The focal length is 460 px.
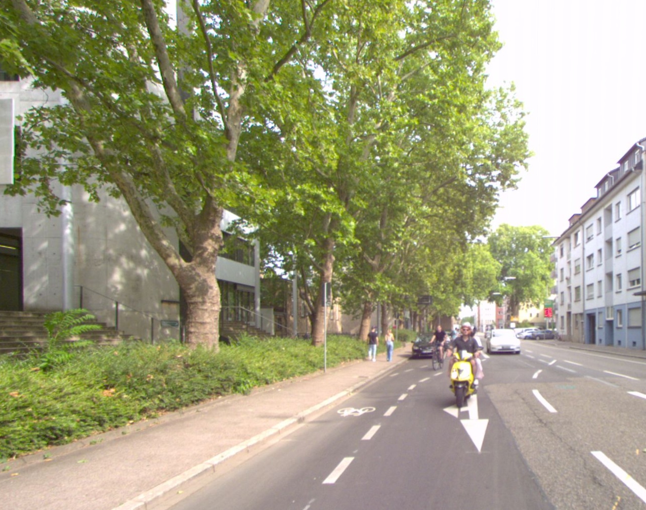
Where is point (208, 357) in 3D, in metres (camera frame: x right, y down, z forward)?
(-2.15, 2.10, 10.03)

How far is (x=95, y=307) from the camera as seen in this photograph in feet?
66.4

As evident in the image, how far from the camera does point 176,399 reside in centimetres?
874

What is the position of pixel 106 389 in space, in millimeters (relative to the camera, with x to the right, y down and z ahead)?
(-3143, 2135, 8029)

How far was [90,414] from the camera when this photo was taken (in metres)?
7.14

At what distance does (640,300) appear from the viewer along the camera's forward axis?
2666 cm

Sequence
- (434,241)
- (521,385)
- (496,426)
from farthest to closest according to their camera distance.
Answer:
1. (434,241)
2. (521,385)
3. (496,426)

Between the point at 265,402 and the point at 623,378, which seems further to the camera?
the point at 623,378

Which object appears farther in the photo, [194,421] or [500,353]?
[500,353]

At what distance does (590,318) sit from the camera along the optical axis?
39.3 m

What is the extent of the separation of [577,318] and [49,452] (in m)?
47.5

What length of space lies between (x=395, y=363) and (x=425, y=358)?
208 inches

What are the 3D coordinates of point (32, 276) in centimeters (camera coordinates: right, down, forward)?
(-1012, 107, 2077)

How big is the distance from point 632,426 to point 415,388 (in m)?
6.98

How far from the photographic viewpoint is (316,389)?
13.0 m

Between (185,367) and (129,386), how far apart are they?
1.62 metres

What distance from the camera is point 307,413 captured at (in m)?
9.41

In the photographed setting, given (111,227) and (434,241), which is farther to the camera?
(434,241)

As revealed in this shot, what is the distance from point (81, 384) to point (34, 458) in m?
2.30

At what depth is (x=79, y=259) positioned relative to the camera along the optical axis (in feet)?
67.0

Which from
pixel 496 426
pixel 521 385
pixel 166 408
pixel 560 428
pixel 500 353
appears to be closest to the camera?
pixel 560 428

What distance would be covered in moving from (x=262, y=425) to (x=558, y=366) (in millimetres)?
14248

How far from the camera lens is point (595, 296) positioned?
121 ft
